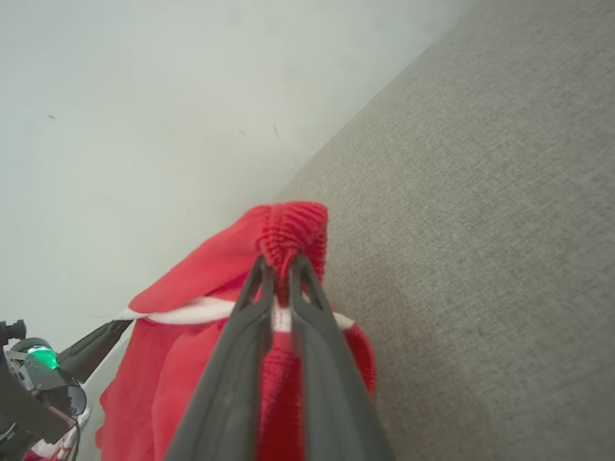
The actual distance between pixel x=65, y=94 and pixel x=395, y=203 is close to 41.6 centimetres.
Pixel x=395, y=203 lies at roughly 16.9 centimetres from the camera.
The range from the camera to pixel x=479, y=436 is 9.9 centimetres.
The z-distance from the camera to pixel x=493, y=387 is 10.2 centimetres.
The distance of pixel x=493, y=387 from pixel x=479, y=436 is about 1.6 centimetres.
